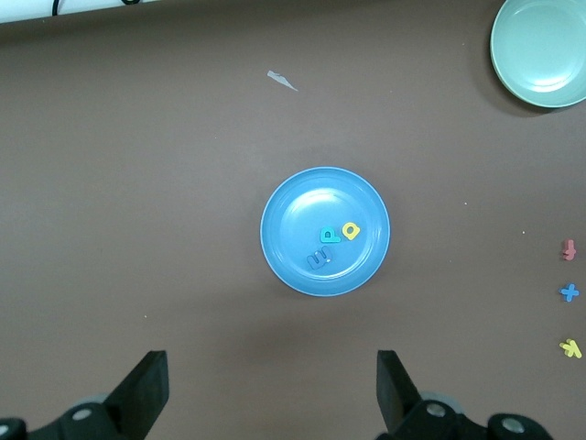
How much should the hand move in the plane perpendicular to the gripper's axis to point right at the blue plate at pixel x=324, y=224?
(a) left: 5 centimeters, down: 3 centimeters (b) right: 5 centimeters, up: 3 centimeters (c) left: 5 centimeters, up: 3 centimeters (d) right: 5 centimeters, down: 3 centimeters
=> (b)
What is the depth value of the blue plate at pixel x=324, y=224?
(a) 55 centimeters (b) 20 centimeters (c) 12 centimeters (d) 34 centimeters
=> (a)
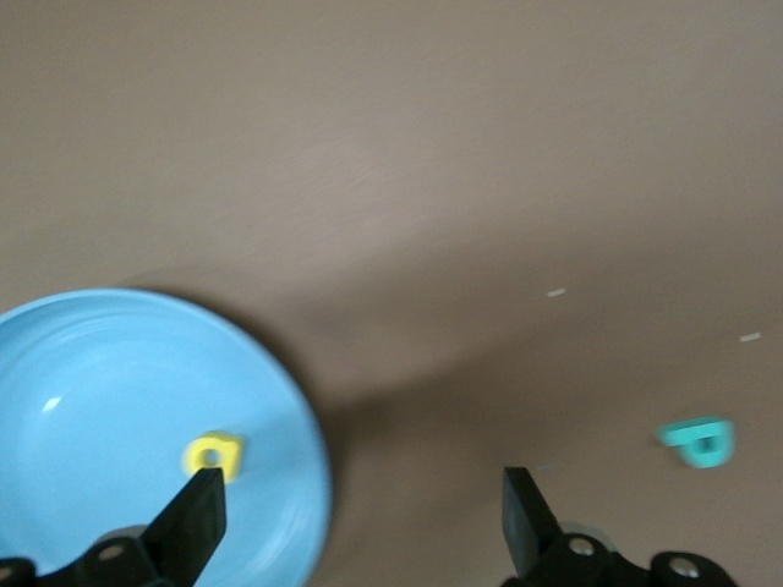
How much should the hand move in the plane perpendicular to the gripper's axis to point right at the blue plate at pixel x=118, y=376?
(a) left: 13 centimeters, up: 2 centimeters (b) right: 13 centimeters, up: 2 centimeters
=> (a)
What is the depth value of the blue plate at pixel x=118, y=376?
(a) 36 centimeters (b) 55 centimeters (c) 84 centimeters (d) 24 centimeters
=> (d)
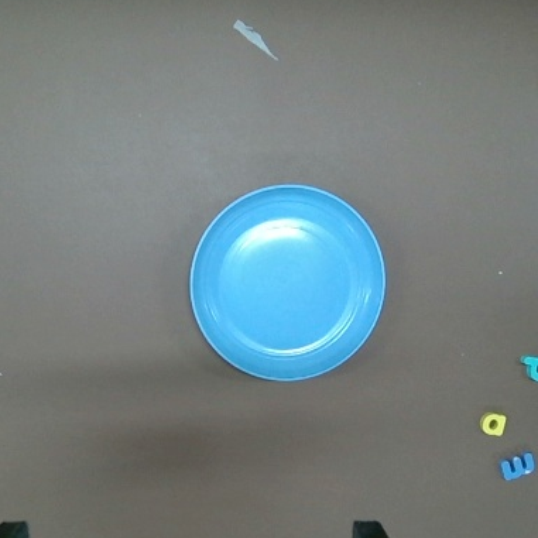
How much should the hand move in the plane perpendicular to the gripper's axis to point right at the blue plate at pixel x=287, y=267?
(a) right: 7 centimeters, down: 9 centimeters (b) right: 7 centimeters, up: 9 centimeters (c) left: 7 centimeters, down: 9 centimeters (d) left: 7 centimeters, up: 9 centimeters
=> (b)
What is the depth value of the blue plate at pixel x=287, y=267?
(a) 313 centimeters (b) 177 centimeters (c) 100 centimeters (d) 56 centimeters
=> (d)
